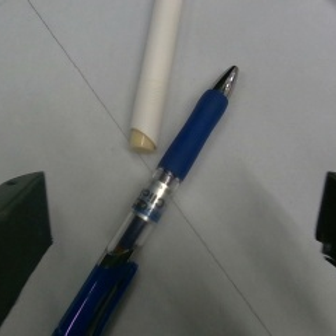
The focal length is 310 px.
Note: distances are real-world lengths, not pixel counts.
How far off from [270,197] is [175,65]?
0.233 feet

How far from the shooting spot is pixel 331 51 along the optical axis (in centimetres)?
13.9

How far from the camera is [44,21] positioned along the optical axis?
0.142 meters

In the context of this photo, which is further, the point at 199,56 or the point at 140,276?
the point at 199,56

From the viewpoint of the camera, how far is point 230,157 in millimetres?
128

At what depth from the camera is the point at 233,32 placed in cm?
14.1

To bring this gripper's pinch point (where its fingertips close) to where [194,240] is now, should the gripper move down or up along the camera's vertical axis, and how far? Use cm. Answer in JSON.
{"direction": "down", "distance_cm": 2.2}

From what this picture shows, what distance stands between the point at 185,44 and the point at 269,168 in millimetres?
67

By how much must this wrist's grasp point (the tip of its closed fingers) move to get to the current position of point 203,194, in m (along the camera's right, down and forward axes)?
(0.010, 0.004, 0.012)

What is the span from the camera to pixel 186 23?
142mm

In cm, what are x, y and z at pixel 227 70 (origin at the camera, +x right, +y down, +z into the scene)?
(2.5, -4.1, 13.0)

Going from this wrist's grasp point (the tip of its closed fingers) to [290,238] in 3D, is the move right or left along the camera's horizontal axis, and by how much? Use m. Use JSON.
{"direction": "right", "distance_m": 0.044}

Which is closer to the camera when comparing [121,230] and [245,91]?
[121,230]

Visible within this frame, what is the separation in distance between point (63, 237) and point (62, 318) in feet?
0.098

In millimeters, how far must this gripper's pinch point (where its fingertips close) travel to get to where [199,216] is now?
19

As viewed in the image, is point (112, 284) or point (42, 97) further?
point (42, 97)

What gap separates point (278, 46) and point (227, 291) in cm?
10.8

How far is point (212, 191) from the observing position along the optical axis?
125mm

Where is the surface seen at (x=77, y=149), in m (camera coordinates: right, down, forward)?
(-0.039, -0.008, 0.129)

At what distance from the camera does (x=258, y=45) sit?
14.0cm

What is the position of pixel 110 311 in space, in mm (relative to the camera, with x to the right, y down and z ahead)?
(-21, 51, 108)

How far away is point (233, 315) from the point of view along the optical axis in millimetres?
115

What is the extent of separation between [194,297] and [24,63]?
12.5cm

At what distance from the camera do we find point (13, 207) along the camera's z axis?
2.71 inches
